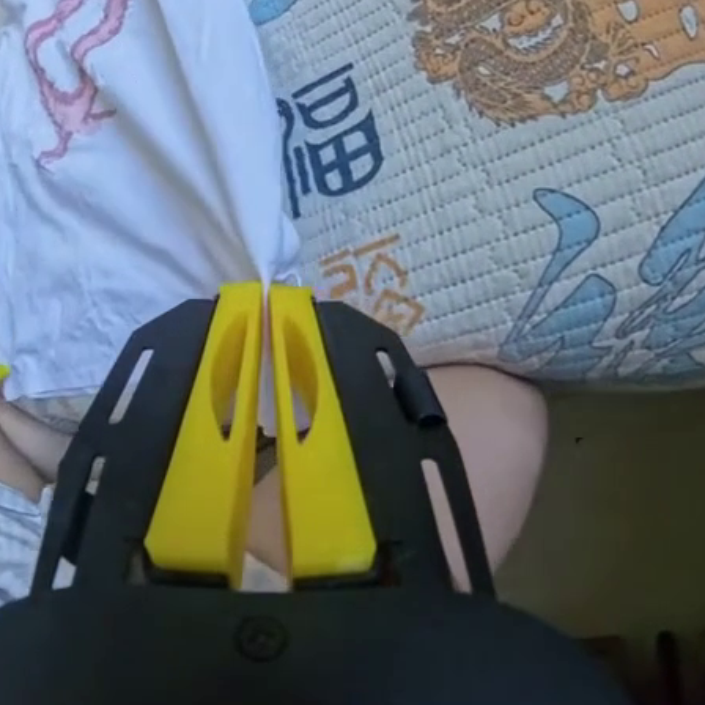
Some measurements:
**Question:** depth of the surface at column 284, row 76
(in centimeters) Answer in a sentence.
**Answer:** From the look of it, the surface at column 284, row 76 is 27.5 centimetres from the camera.

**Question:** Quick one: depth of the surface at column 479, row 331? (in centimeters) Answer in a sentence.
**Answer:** The depth at the surface at column 479, row 331 is 24.9 centimetres.

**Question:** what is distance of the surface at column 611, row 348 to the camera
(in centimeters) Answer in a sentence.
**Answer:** The distance between the lens and the surface at column 611, row 348 is 23.4 centimetres.

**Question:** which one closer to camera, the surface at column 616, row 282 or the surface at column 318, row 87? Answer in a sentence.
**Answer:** Of the surface at column 318, row 87 and the surface at column 616, row 282, the one nearer the lens is the surface at column 616, row 282.

